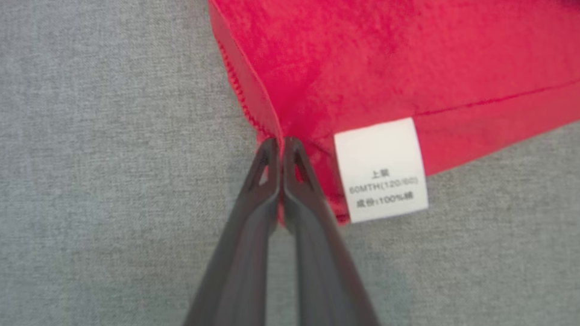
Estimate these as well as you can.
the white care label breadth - 0.026 meters.
